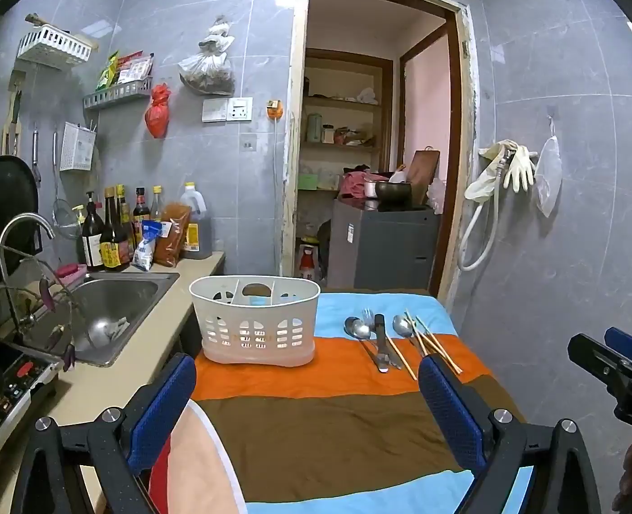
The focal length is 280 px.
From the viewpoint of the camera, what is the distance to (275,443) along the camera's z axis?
0.889 ft

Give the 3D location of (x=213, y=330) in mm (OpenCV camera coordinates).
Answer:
(-153, 107, 382)

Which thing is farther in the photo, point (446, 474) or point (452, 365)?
point (452, 365)

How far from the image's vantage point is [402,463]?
242mm

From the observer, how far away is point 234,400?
1.083 ft

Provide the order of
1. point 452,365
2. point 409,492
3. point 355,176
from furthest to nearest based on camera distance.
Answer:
point 355,176, point 452,365, point 409,492

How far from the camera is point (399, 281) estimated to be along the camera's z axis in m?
1.53

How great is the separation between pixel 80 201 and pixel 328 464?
105.7 centimetres

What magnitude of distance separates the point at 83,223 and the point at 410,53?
7.418 feet

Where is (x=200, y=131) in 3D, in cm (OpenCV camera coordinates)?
(-39.1, -44.0, 83.1)

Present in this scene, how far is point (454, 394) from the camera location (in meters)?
0.07

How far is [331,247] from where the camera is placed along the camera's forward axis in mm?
1857

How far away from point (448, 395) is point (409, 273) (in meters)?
1.53

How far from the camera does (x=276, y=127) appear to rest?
0.87 m

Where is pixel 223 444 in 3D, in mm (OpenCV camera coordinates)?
(-108, 219, 259)

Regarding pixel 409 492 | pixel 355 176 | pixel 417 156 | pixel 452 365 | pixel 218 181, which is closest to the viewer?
pixel 409 492

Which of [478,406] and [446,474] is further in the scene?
[446,474]

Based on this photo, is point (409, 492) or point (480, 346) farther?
point (480, 346)

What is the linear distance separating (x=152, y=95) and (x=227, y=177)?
1.389 ft

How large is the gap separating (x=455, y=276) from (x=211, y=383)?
1090 mm

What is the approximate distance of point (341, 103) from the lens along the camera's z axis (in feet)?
6.76

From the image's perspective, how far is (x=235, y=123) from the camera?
842 mm

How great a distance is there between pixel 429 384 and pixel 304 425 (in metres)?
0.27
